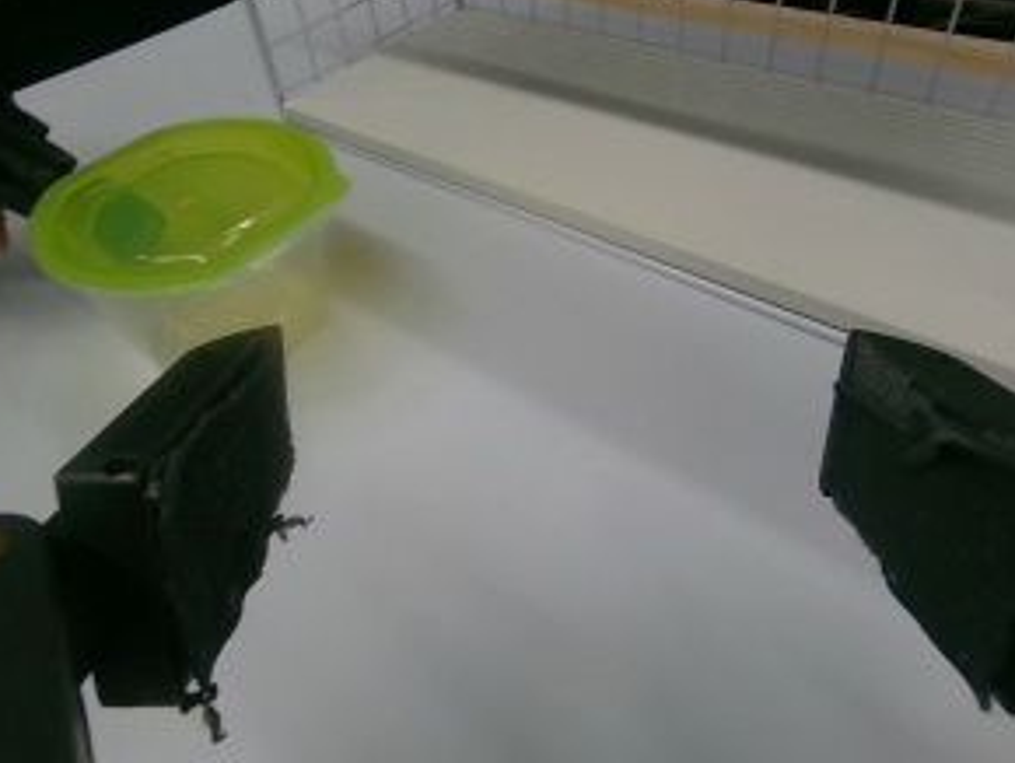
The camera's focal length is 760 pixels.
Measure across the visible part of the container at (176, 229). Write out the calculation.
True size ≈ 9.5 cm
Edge pixels: (35, 262), (323, 222)
Size in pixels = √((323 − 35)² + (262 − 222)²) = 291 px
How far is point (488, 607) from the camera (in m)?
0.209
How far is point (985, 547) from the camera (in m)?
0.071
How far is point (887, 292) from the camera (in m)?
0.263
